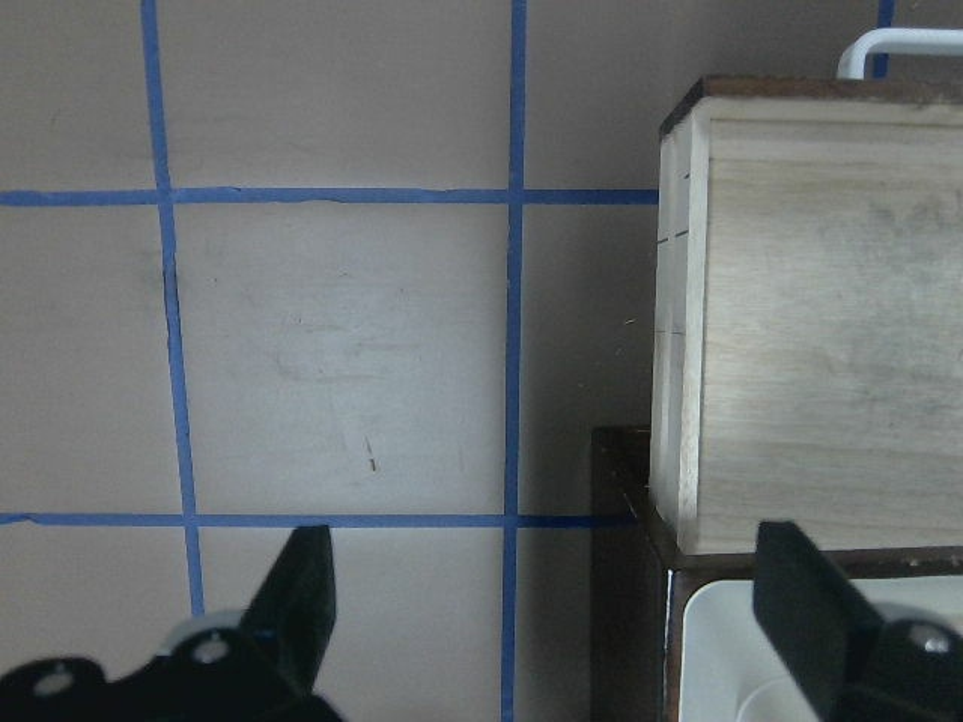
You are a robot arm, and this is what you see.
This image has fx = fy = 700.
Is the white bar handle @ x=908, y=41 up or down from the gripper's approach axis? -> Up.
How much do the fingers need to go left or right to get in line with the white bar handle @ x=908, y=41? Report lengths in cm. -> Right 18.4 centimeters.
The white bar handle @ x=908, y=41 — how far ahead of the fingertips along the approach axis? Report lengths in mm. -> Around 219 millimeters.
